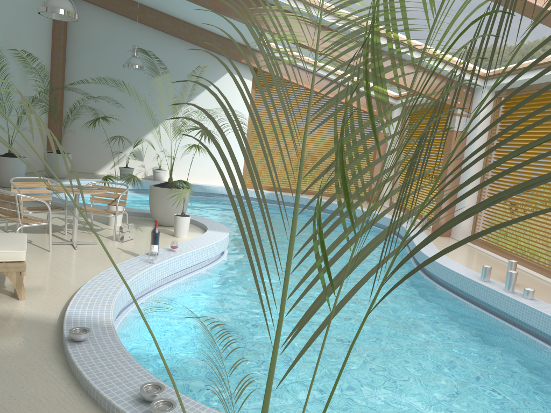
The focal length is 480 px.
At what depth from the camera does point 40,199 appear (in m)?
5.37

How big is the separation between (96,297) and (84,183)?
835 centimetres

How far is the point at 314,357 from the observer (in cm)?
420

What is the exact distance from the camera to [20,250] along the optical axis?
4046mm

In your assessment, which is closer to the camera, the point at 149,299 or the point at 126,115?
the point at 149,299

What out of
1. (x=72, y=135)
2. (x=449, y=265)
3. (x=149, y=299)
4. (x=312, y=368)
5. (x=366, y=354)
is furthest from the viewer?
(x=72, y=135)

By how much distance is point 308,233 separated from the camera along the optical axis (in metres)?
10.0

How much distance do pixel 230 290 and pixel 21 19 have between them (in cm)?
963

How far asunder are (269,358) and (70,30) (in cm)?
1290

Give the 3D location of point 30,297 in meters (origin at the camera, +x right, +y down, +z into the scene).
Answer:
(-2.13, 0.80, 4.16)

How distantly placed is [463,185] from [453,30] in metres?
20.0

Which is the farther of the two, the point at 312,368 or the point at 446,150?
the point at 446,150

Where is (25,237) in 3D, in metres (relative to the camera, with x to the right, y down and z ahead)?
(-2.35, 0.29, 4.47)

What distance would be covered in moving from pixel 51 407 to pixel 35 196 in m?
4.51

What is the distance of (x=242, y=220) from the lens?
1074cm

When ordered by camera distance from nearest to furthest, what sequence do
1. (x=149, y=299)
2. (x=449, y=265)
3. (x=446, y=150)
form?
(x=149, y=299) → (x=449, y=265) → (x=446, y=150)

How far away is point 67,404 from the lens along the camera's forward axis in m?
2.67

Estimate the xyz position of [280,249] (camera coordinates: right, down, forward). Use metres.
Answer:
(0.09, 0.74, 8.27)

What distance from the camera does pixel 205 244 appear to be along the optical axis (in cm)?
654

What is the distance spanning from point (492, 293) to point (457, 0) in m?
15.6

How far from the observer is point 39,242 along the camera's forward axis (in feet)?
19.6

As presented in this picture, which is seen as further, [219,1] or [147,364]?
[219,1]

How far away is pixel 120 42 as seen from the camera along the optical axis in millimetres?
13841
